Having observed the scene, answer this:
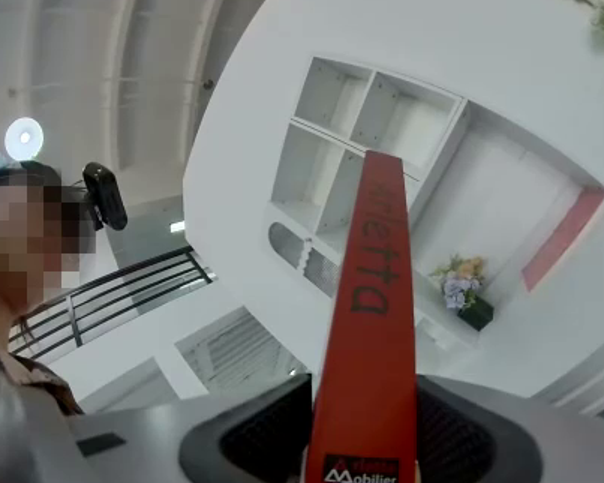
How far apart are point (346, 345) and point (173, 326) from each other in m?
2.331

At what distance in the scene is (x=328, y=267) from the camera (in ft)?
3.398

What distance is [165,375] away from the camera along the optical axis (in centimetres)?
158.1

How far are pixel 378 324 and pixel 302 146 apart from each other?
1.084m

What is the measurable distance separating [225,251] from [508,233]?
85.60 inches

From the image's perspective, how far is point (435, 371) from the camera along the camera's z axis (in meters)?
0.828

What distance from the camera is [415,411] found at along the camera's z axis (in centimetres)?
7.7

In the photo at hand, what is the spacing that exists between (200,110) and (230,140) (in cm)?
258.4

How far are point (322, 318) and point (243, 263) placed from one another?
0.892 meters

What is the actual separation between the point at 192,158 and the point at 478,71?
8.037ft

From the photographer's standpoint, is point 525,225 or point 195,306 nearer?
point 525,225

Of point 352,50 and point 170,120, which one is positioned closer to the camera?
point 352,50

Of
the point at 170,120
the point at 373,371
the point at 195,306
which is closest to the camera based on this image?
the point at 373,371

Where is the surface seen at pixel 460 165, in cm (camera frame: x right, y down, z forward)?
(59.6, -31.1, 71.9)

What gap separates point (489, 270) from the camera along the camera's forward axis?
0.713 meters

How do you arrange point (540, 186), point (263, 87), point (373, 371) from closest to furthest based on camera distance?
point (373, 371) → point (540, 186) → point (263, 87)

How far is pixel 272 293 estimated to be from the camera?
72.33 inches

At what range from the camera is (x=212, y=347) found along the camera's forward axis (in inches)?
92.80

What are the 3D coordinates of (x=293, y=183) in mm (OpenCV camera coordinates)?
(-51, -296, 1179)

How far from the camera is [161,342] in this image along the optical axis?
180.3cm

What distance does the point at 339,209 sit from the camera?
1028 mm

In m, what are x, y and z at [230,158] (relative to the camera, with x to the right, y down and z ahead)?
(-0.573, -0.641, 1.768)

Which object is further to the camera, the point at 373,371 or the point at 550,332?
the point at 550,332
